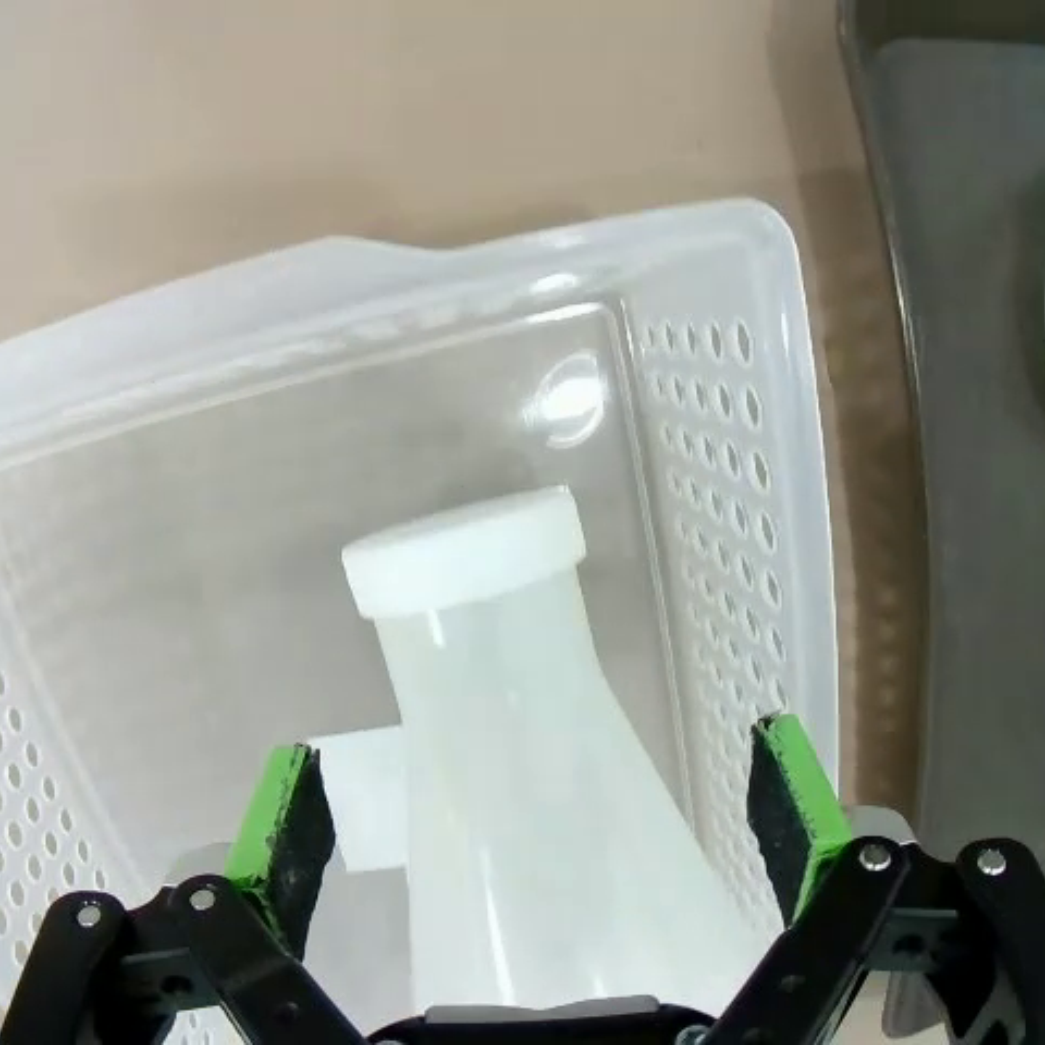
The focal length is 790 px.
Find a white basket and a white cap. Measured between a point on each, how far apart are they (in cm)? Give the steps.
White basket: at (64, 510), depth ≈ 18.9 cm
White cap: at (471, 554), depth ≈ 14.7 cm
Gap in the image plane ≈ 11.2 cm
Depth gap = 18.9 - 14.7 = 4.2 cm
Distance = √(gap in the image plane² + depth gap²) = √(11.2² + 4.2²) = 12.0 cm
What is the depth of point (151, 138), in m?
0.166
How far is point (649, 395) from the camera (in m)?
0.190
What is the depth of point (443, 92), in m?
0.171
